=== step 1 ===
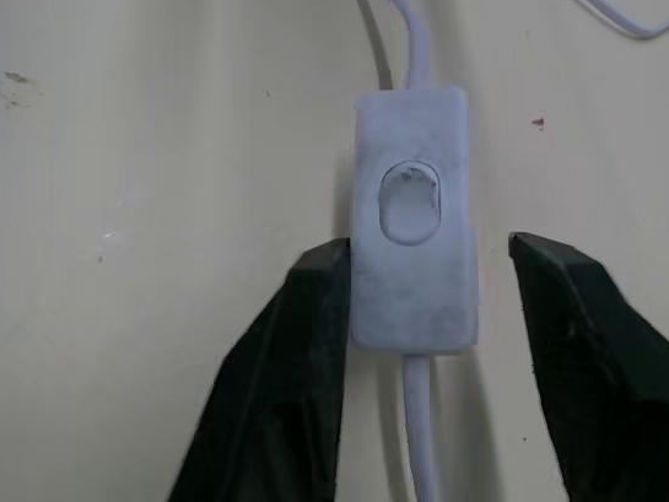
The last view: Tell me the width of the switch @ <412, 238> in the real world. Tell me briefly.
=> Maybe 1.2 centimetres.
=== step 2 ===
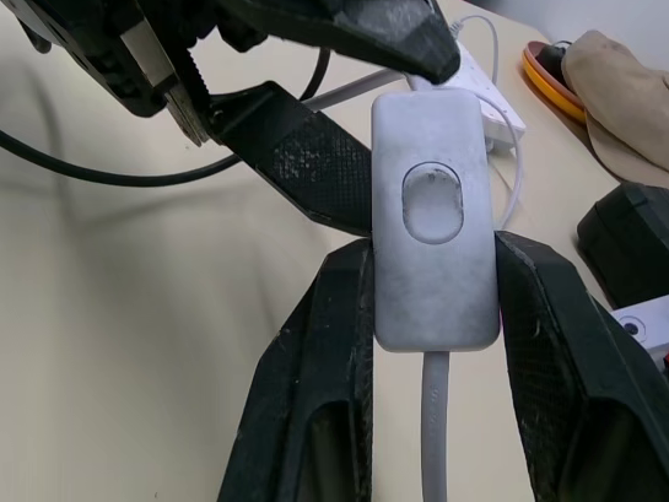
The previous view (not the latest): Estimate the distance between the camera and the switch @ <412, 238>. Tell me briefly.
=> Estimated at 9.4 centimetres.
